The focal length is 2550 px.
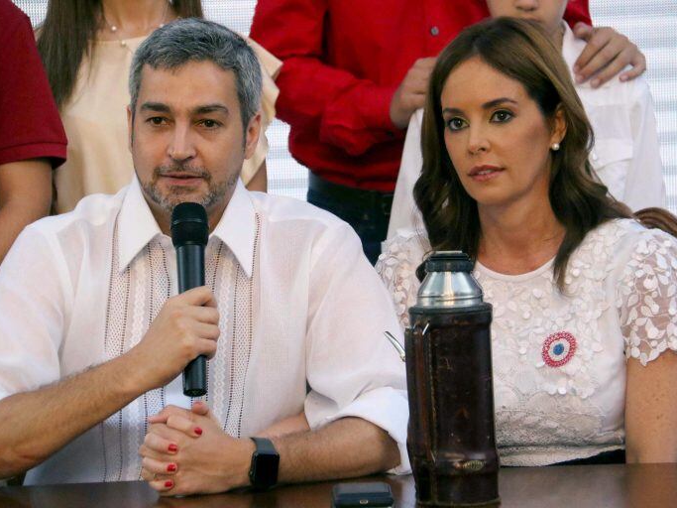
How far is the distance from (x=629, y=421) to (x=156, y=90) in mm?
1243

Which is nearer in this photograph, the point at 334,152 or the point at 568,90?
the point at 568,90

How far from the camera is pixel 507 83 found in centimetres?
594

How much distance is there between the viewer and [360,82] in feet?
22.8

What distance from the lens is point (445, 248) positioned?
613 cm

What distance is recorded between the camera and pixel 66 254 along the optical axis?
5232 mm

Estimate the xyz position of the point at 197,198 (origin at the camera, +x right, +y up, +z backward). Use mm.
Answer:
(-290, 113, -5245)

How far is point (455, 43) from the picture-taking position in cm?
615

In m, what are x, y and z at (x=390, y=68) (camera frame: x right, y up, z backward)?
(0.14, 0.51, -7.08)

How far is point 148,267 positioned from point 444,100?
107cm

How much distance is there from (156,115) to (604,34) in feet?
6.28

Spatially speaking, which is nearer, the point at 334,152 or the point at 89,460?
the point at 89,460

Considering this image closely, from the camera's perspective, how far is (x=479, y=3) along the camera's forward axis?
23.4 feet

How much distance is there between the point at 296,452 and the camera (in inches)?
176

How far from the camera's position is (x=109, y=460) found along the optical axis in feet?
16.6

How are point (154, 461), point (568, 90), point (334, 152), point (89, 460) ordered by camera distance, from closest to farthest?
point (154, 461)
point (89, 460)
point (568, 90)
point (334, 152)

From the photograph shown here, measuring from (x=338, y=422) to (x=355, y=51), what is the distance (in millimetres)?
2444

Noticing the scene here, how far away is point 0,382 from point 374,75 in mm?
2544

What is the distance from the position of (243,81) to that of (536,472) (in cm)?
154

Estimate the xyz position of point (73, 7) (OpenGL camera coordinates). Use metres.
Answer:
(-0.69, 0.64, -6.63)

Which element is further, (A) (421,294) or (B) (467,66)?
(B) (467,66)

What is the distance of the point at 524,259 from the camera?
6.01m

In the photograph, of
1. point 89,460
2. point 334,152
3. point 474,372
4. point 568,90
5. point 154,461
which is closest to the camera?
point 474,372
